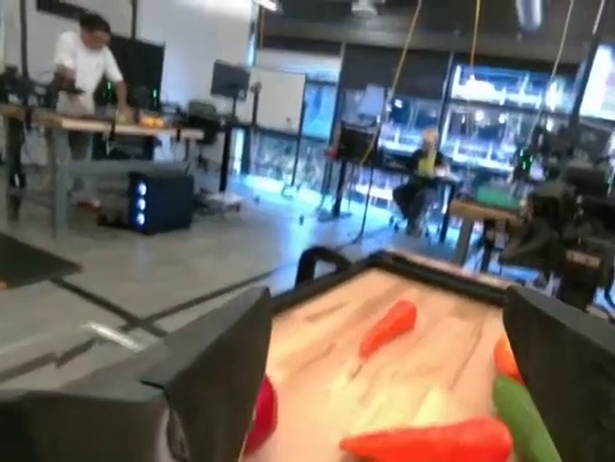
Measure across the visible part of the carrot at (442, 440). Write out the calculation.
Actual span ≈ 14.0 cm
Opposite edges: (344, 440), (511, 440)
Span in pixels = 511 - 344 = 167 px
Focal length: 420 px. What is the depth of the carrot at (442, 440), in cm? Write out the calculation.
Depth = focal length * actual span / span in pixels = 420 * 14.0 / 167 = 35.2 cm
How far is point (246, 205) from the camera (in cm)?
503.5
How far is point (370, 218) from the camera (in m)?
5.155
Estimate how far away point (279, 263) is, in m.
3.446
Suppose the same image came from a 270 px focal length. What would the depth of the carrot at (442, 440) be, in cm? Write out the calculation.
Depth = focal length * actual span / span in pixels = 270 * 14.0 / 167 = 22.6 cm
